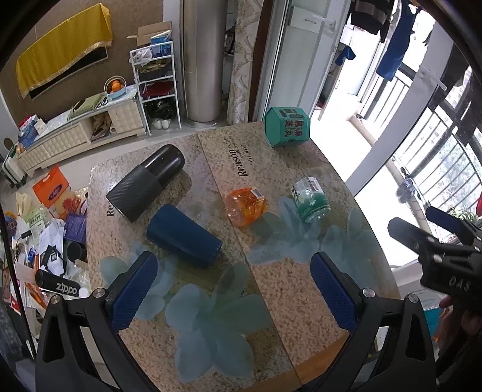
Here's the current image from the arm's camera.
(1) If you faced the camera, which of your ears, right or left, would be farther from the black flask?
Solution: Left
(2) A box must be placed so both the green-labelled bottle at x=310, y=199 and the black flask are to its left in the image. Which one should it sit just beside, the black flask or the green-labelled bottle at x=310, y=199?
Solution: The green-labelled bottle
(3) Looking from the camera, where would a wedge on the dark blue cup stop it from drifting sideways into the green-labelled bottle at x=310, y=199, right or left?
Solution: Right
